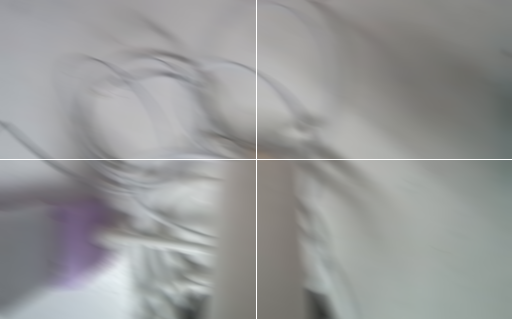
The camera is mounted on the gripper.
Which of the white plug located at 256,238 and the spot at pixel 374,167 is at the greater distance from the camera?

spot at pixel 374,167

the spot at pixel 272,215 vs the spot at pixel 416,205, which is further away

spot at pixel 416,205

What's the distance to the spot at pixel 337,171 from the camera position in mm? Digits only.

232

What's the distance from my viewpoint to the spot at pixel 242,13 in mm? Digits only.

231

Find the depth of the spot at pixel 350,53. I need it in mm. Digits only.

227

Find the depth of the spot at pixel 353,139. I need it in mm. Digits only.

230

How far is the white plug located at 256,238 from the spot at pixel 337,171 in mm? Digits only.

162

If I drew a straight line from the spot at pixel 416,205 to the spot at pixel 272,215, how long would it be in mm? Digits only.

179

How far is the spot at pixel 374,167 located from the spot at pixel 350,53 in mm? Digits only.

77

